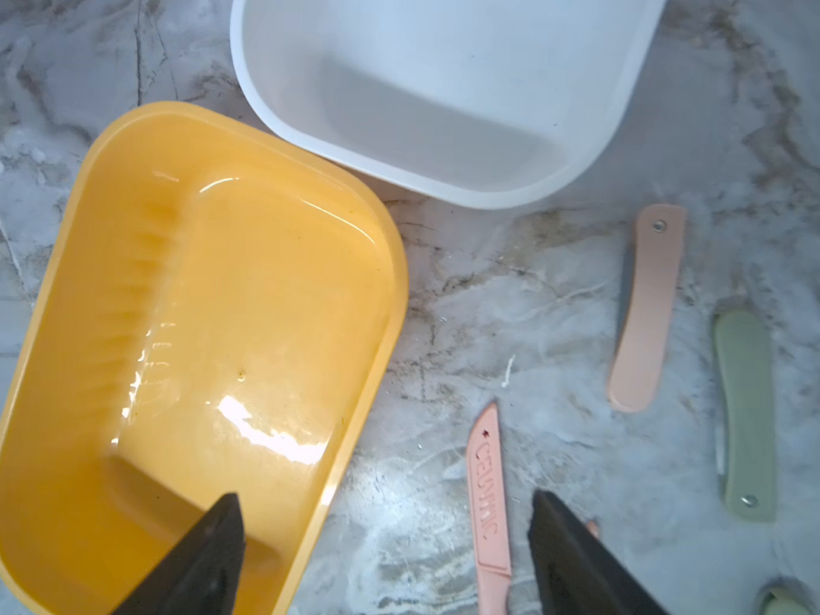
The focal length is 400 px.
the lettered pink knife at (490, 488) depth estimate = 220 mm
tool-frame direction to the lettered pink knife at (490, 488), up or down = down
